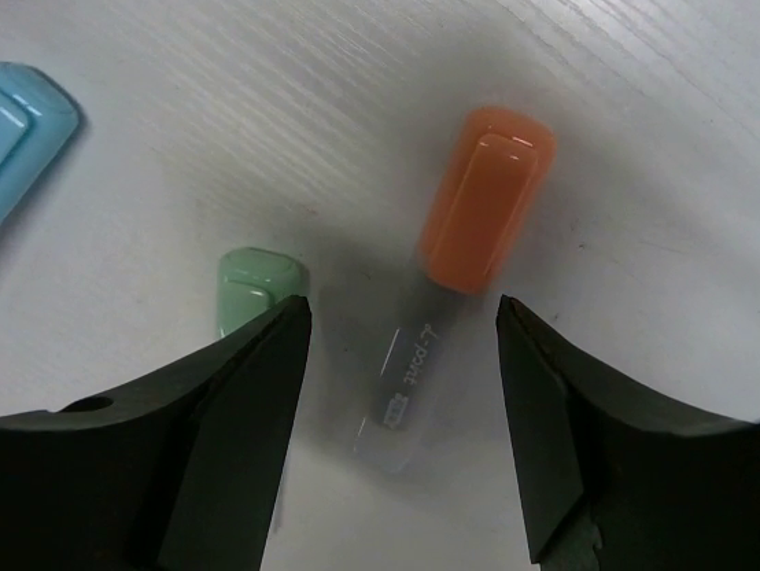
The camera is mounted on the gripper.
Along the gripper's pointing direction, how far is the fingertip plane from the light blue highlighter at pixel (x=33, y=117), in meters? About 0.031 m, forward only.
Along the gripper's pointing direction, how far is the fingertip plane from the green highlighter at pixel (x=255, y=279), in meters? About 0.008 m, forward only.
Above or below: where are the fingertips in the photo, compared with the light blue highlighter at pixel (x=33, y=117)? The fingertips appear below the light blue highlighter at pixel (x=33, y=117) in the photo.
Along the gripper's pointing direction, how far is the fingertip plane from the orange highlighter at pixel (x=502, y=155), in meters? About 0.020 m, forward only.
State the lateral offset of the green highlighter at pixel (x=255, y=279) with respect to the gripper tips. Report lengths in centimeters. 4.2 cm left.
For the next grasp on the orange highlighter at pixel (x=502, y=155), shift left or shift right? Right, judging by the image.
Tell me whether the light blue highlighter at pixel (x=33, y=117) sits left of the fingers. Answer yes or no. yes
